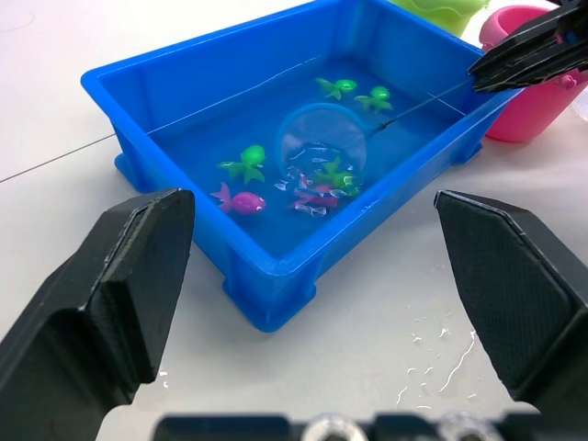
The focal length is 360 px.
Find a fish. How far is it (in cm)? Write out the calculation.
Position in the image: (243, 164)
Endpoints: (221, 167), (263, 162)
Apparent span = sqrt((263 - 221)**2 + (167 - 162)**2) = 42 px
True span ~ 3.2 cm
Depth = focal length * true span / apparent span = 360 * 3.2 / 42 = 27.4 cm
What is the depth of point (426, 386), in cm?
21.5
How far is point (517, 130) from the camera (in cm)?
35.1
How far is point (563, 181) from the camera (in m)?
0.33
